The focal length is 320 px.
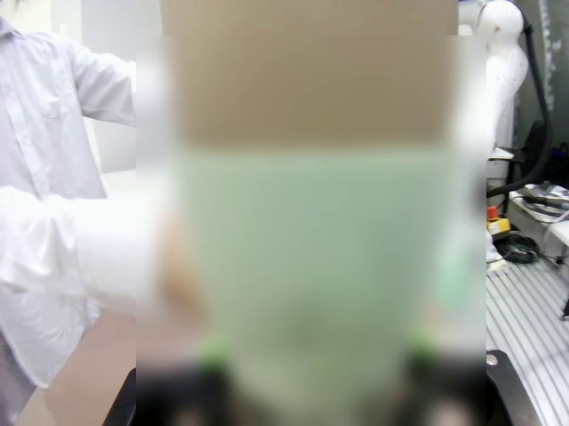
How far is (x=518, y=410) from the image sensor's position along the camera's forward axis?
0.06 m

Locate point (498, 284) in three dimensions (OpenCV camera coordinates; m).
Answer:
(0.557, 0.172, 0.703)

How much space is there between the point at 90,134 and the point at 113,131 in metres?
0.22

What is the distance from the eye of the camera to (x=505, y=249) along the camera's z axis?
816 millimetres

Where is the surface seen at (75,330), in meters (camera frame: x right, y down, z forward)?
(-0.378, 0.202, 0.469)

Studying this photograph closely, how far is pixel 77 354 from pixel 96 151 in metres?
1.65

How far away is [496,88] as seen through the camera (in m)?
0.58

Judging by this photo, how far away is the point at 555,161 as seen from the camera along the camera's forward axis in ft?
6.50

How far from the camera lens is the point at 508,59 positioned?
1.815 ft

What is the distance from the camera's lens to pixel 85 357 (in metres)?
0.42

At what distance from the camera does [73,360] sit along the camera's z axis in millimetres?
407

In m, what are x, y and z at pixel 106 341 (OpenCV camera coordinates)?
(-0.299, 0.205, 0.454)

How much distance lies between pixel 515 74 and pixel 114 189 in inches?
59.79

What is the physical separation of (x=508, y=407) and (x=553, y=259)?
1003mm

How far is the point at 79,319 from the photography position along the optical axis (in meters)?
0.49

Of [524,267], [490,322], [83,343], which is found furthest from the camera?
[524,267]

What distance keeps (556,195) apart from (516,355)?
730mm

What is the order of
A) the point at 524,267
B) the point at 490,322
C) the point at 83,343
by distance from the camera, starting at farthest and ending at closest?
the point at 524,267 > the point at 490,322 > the point at 83,343

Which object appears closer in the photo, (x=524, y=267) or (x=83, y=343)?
(x=83, y=343)

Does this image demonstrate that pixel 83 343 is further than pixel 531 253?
No

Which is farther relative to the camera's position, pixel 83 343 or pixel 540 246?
pixel 540 246

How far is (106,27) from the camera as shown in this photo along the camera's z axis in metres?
1.63
